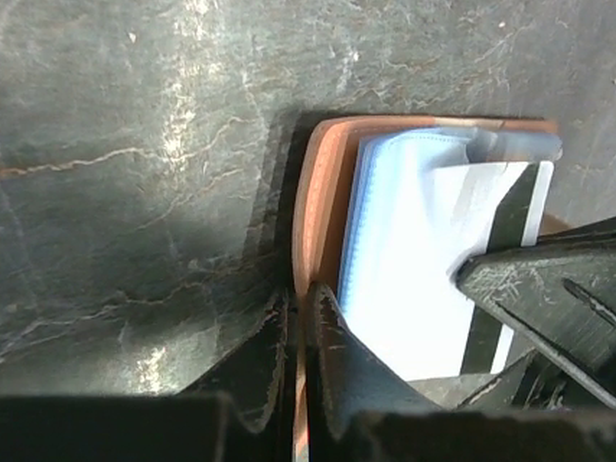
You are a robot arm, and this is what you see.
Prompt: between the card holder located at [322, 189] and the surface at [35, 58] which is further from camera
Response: The card holder located at [322, 189]

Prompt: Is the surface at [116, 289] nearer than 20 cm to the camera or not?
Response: Yes

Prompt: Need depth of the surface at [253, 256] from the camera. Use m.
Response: Approx. 0.14 m

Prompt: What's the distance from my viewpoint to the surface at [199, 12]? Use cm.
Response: Approx. 10 cm

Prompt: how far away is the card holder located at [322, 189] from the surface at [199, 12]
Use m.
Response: Approx. 0.05 m

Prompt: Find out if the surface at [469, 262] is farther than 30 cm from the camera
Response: No

